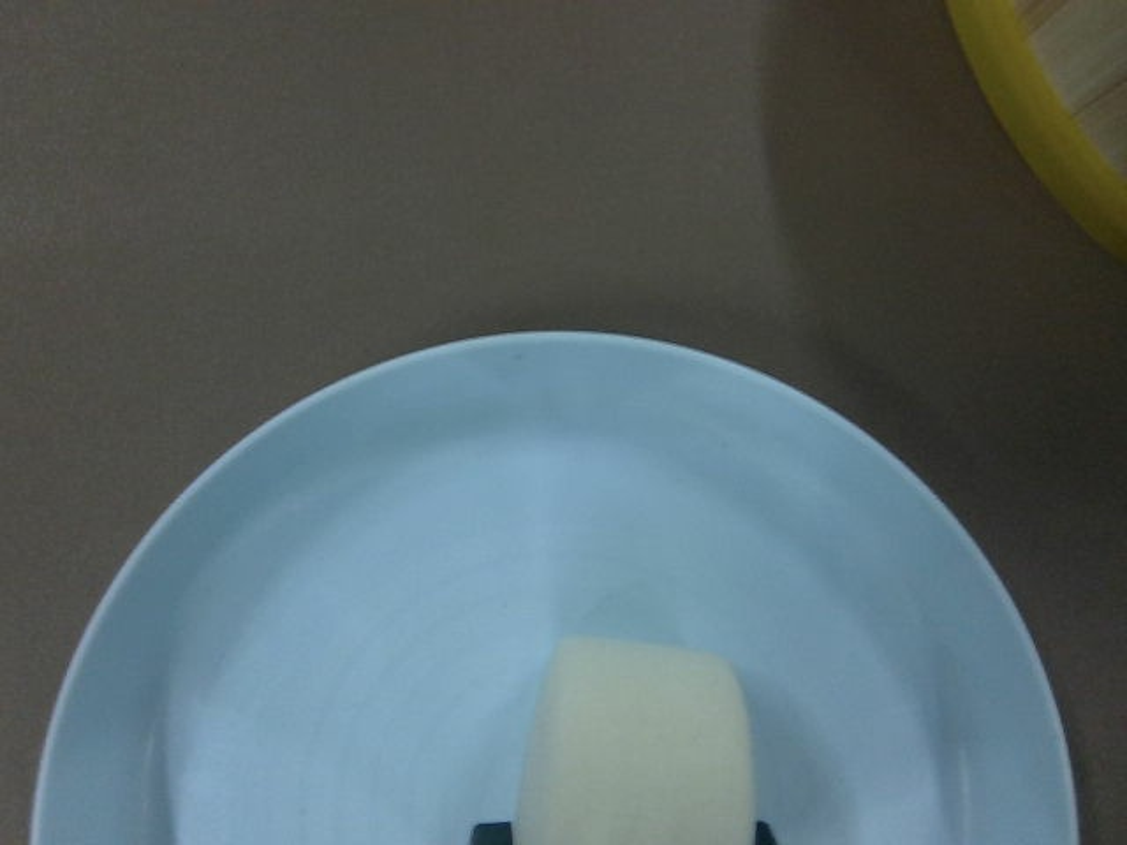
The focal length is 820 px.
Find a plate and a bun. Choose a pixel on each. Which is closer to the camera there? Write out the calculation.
Plate: pixel (527, 509), depth: about 16.8 cm
Bun: pixel (638, 740), depth: about 13.1 cm
Depths: 13.1 < 16.8
Closer: bun
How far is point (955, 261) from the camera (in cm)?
17.5
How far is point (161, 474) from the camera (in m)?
0.171
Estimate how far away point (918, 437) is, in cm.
17.3
